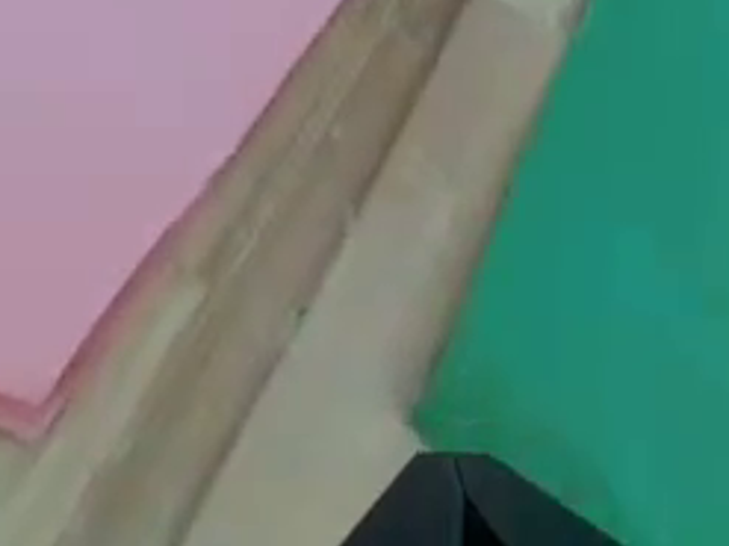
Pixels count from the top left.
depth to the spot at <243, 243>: 0.194 metres
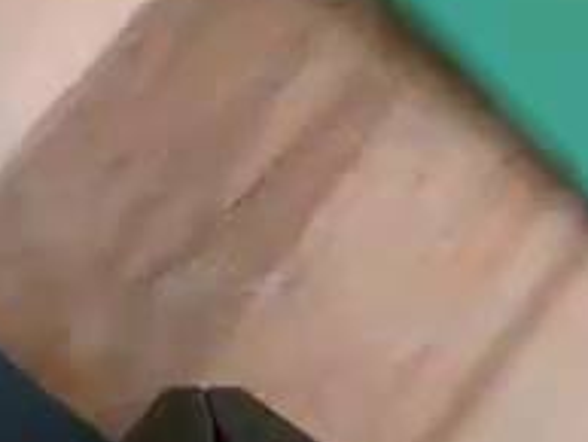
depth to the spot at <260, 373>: 0.111 metres
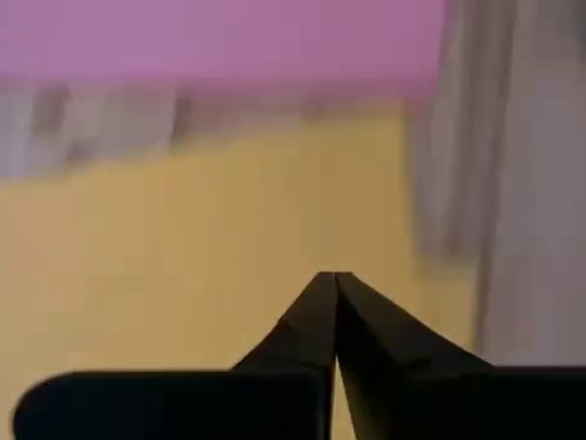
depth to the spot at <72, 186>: 0.211 metres
